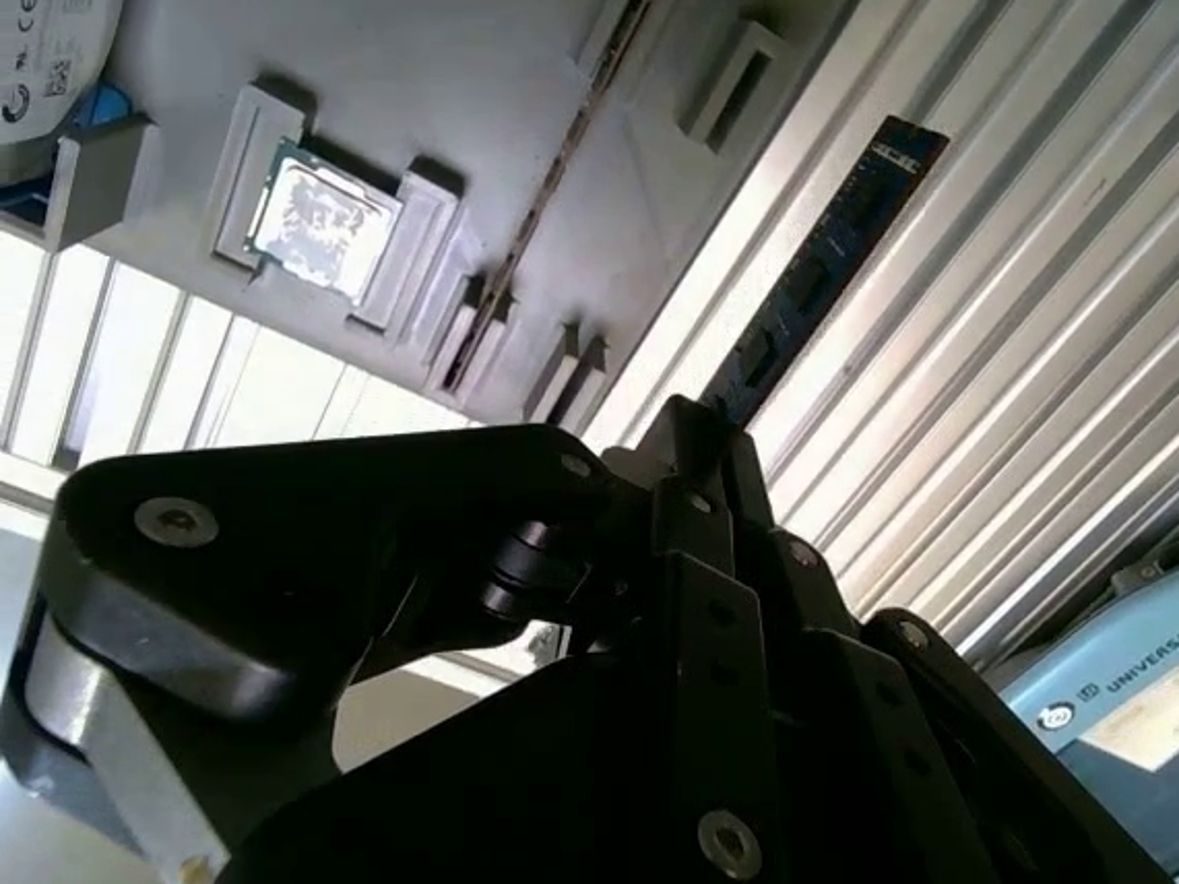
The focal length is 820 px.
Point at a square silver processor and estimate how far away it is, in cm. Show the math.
Position in the image: (323, 224)
Edges: (296, 274), (344, 174)
Size in the image = √((344 - 296)² + (274 - 174)²) = 111 px
True size ≈ 3.5 cm
Distance from the camera = focal length · true size / size in the image = 820 · 3.5 / 111 = 25.9 cm
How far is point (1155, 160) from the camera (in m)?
0.273
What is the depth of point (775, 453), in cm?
32.3
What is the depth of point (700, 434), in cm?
14.4
